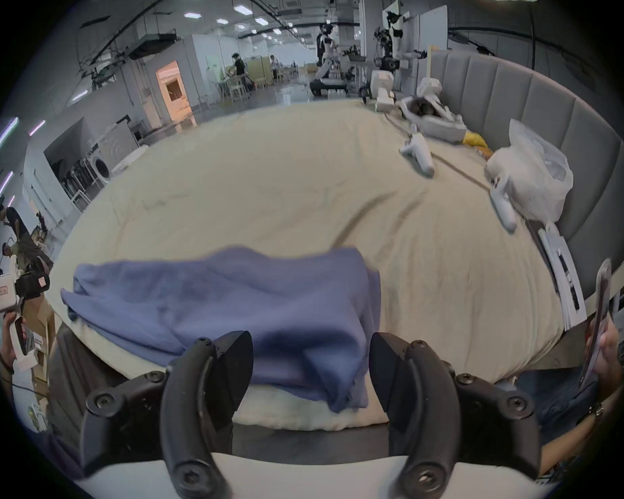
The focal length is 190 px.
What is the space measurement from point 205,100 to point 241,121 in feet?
21.013

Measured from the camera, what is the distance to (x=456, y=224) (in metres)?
0.244

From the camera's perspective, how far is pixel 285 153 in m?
0.405

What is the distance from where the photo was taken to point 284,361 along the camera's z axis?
0.159 metres

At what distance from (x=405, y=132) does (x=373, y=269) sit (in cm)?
48.8

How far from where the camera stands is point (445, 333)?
0.524ft

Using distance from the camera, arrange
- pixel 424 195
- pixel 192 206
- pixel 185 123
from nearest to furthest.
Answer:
1. pixel 424 195
2. pixel 192 206
3. pixel 185 123

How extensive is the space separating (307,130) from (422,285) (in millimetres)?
510

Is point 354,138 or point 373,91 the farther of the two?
point 373,91

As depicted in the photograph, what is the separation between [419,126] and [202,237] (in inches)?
25.20

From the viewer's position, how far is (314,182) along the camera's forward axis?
0.323m

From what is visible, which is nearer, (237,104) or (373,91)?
(373,91)

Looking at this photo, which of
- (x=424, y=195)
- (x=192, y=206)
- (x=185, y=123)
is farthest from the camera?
(x=185, y=123)

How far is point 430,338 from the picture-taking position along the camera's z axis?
160 mm

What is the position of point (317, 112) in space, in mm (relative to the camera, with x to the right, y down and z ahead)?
(19, -523, 612)

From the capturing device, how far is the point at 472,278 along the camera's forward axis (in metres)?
0.190

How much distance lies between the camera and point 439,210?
26.4 centimetres

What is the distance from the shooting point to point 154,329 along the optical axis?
16.7 centimetres

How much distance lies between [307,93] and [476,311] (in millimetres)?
4836

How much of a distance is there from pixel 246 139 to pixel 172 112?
738.6cm

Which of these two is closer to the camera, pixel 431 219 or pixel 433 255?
pixel 433 255

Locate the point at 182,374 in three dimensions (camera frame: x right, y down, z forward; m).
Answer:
(-0.051, 0.049, 0.053)

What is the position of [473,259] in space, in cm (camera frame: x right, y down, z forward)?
(22.6, 1.4, 20.6)
